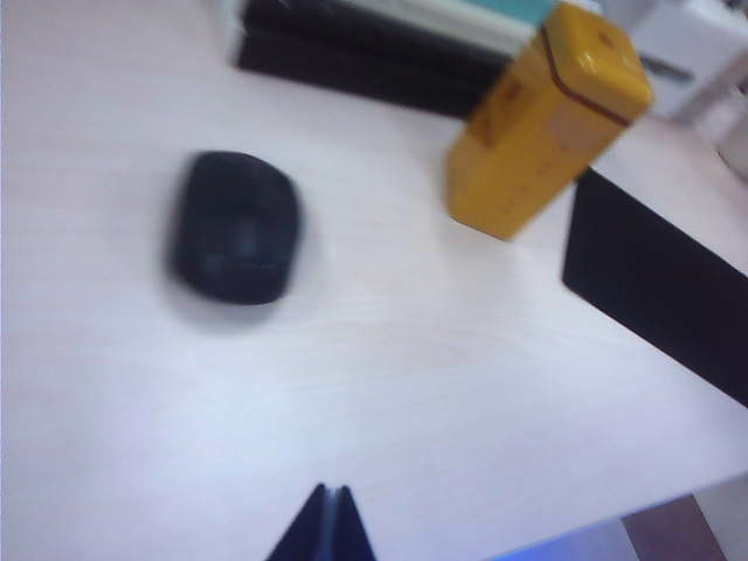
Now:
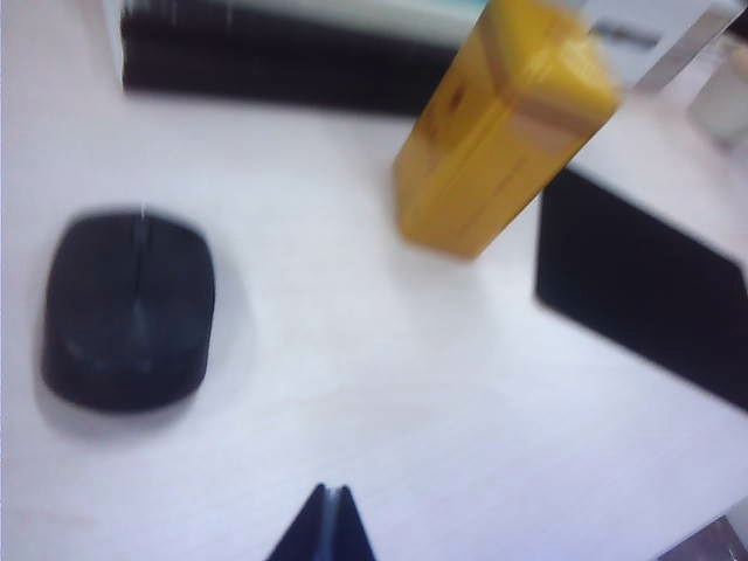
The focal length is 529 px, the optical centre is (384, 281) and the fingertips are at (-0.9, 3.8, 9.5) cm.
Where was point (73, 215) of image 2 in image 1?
[194, 152]
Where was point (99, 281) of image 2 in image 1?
[222, 198]
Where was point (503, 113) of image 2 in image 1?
[551, 107]
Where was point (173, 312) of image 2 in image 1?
[272, 231]
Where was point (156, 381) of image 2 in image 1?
[253, 282]
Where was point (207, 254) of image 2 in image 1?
[297, 196]
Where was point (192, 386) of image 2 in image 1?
[276, 295]
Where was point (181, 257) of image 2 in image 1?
[279, 195]
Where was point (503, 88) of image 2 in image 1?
[554, 85]
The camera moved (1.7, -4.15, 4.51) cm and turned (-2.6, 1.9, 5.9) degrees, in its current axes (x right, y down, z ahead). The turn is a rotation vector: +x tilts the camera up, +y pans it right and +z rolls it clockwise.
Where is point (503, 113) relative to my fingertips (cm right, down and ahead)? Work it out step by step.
Match in image 1: (551, 107)
Lens distortion: small
Without the rotation = (551, 107) rotated by (2.6, -1.9, -5.9) degrees = (514, 66)
Shift in y = 66 − 113 = -47 px
Pixels from centre = 66 − 281 = -215 px
Depth = (focal length × move down − pixels from centre × move ahead) / shift = (529 × (-4.15) − (-215) × 4.51) / (-47) = (-2195.35 − (-969.65)) / (-47) = -1225.7 / (-47) = 26.1 cm
Right of the camera = (x − centre x) × depth / focal length = (503 − 384) × 26.1 / 529 = 5.9 cm
Down from the camera = (y − centre y) × depth / focal length = (113 − 281) × 26.1 / 529 = -8.3 cm
From the fingertips = (right, down, depth) − fingertips = (5.9, -8.3, 26.1) − (-0.9, 3.8, 9.5) = (6.8, -12.1, 16.6) cm
If I closed now, would that point be between the fingertips? no
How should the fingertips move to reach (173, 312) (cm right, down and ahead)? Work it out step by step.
Match in image 1: (272, 231)
Lens distortion: small
Without the rotation = (272, 231) rotated by (2.6, -1.9, -5.9) degrees = (247, 219)
Shift in y = 219 − 312 = -93 px
Pixels from centre = 219 − 281 = -62 px
Depth = (focal length × move down − pixels from centre × move ahead) / shift = (529 × (-4.15) − (-62) × 4.51) / (-93) = (-2195.35 − (-279.62)) / (-93) = -1915.73 / (-93) = 20.6 cm
Right of the camera = (x − centre x) × depth / focal length = (173 − 384) × 20.6 / 529 = -8.2 cm
Down from the camera = (y − centre y) × depth / focal length = (312 − 281) × 20.6 / 529 = 1.2 cm
From the fingertips = (right, down, depth) − fingertips = (-8.2, 1.2, 20.6) − (-0.9, 3.8, 9.5) = (-7.3, -2.6, 11.1) cm
If I closed now, would that point be between the fingertips? no
